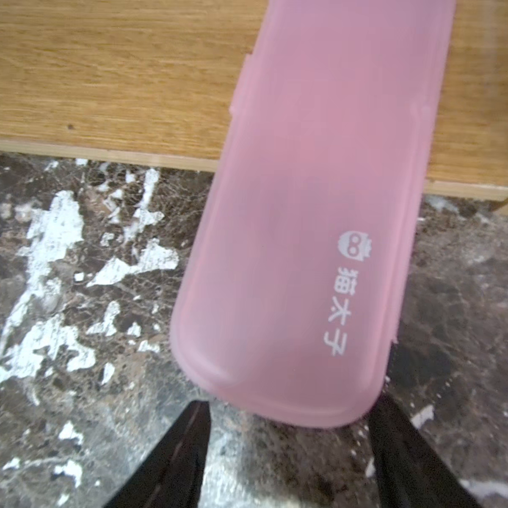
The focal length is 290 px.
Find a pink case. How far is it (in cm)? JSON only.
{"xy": [285, 316], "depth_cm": 9.4}
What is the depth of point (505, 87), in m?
0.122
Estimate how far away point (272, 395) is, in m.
0.090
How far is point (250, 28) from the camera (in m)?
0.143
